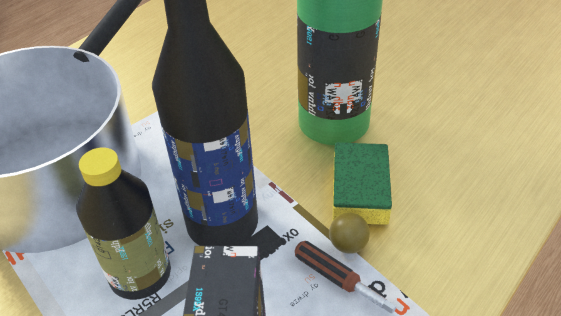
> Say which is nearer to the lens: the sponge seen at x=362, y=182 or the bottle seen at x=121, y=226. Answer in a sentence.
That's the bottle.
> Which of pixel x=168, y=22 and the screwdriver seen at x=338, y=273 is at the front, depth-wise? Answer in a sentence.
It's pixel x=168, y=22.
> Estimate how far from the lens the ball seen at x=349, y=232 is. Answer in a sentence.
It's 54 cm away.
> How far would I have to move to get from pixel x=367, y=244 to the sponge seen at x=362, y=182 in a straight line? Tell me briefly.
Just about 6 cm.
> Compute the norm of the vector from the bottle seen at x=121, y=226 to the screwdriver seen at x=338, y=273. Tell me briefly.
20 cm
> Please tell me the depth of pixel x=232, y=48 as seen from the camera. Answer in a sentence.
Pixel x=232, y=48 sits about 82 cm away.
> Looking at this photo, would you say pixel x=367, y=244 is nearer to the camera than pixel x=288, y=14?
yes
